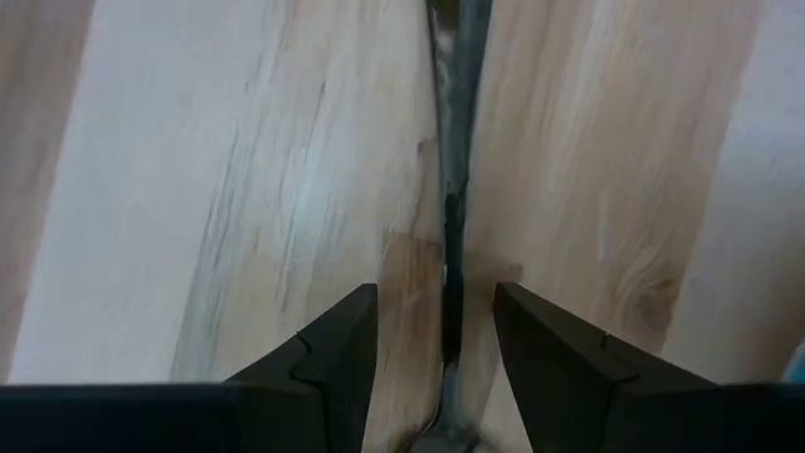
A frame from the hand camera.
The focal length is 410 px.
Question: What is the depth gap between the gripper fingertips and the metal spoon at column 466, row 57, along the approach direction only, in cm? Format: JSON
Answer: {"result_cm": 2.3}

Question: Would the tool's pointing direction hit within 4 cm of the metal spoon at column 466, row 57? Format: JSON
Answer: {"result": false}

